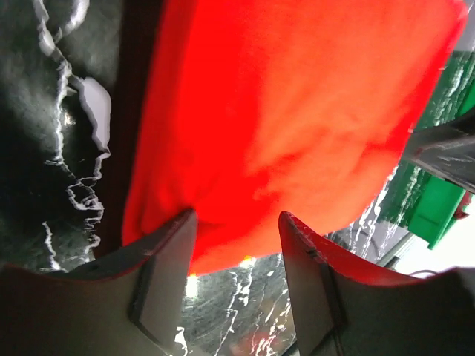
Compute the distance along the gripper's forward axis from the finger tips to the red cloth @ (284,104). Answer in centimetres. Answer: 4.8cm
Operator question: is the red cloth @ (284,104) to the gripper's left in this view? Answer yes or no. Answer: no
